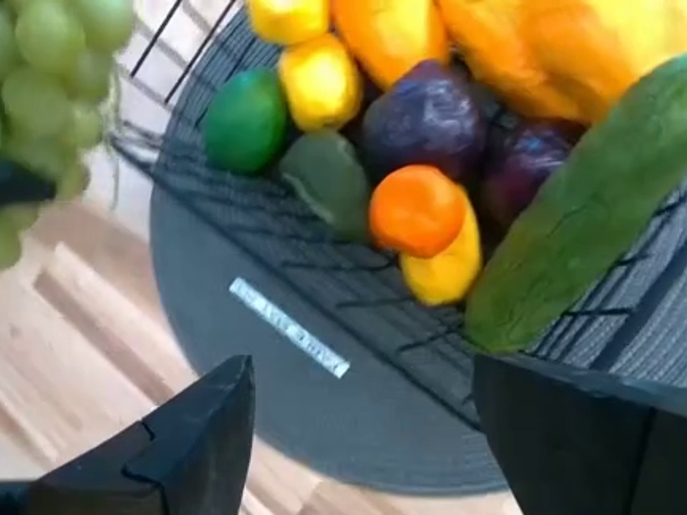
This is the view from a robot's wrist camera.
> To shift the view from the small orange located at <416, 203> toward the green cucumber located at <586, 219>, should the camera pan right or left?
right
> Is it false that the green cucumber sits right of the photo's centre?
no
